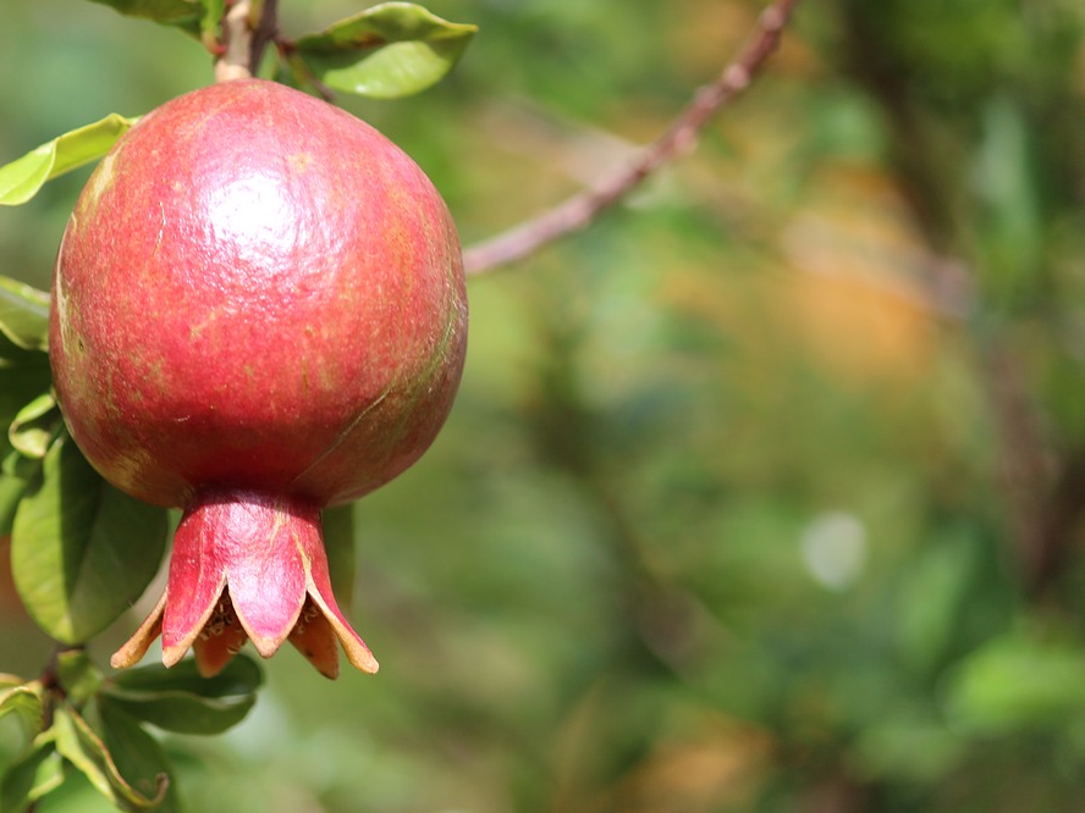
Q: Would you mind estimating how wide the background leaf at 82,547 is?
a. 0.5 inches
b. 1.0 inches
A: b.
Q: To grasp the pomegranate, what opening width is needed?
a. 1.2 inches
b. 2.4 inches
A: b.
Q: longest dimension the pomegranate
a. 2.2 inches
b. 5.2 inches
c. 1.4 inches
d. 3.4 inches
A: d.
